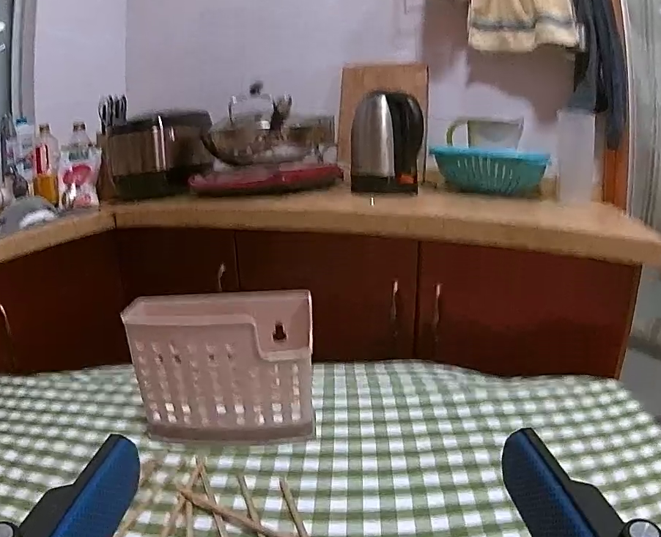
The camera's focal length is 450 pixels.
> Which lies at the greater depth: the table at (x=463, y=479) or the surface at (x=150, y=436)?
surface at (x=150, y=436)
> How far into the scene is the pink basket at (x=221, y=369), counting from the camera, in millimetres? Just the number.
418
> How much distance separates the camera from the surface at (x=508, y=204), in millimetres? Just the number.
850
> Find the real distance, not the image one, between the surface at (x=168, y=462) and the pink basket at (x=221, y=369). Give it in millimetres. Just the number.
119
> I want to know how far the surface at (x=366, y=371) is from the camera. Give it in millimetres. Just the number.
623
